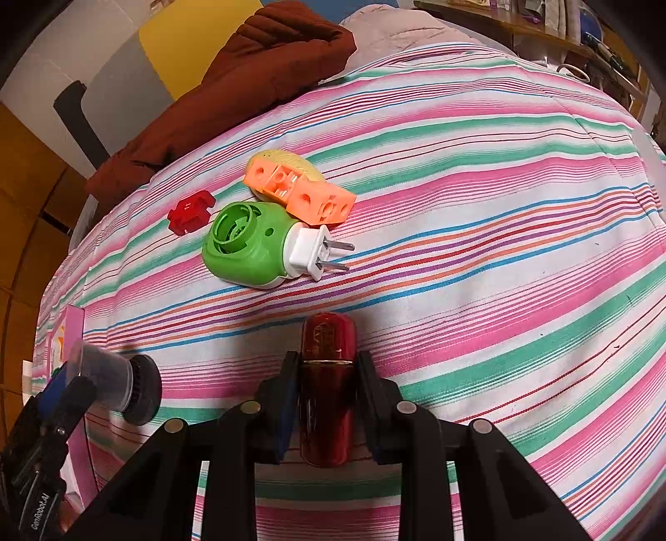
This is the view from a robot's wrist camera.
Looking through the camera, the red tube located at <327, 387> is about 0.103 m away.
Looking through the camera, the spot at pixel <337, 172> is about 0.175 m away.
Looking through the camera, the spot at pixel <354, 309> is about 0.136 m away.
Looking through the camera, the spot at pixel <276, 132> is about 0.216 m away.
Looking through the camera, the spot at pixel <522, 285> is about 0.111 m away.
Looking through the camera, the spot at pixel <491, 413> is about 0.094 m away.
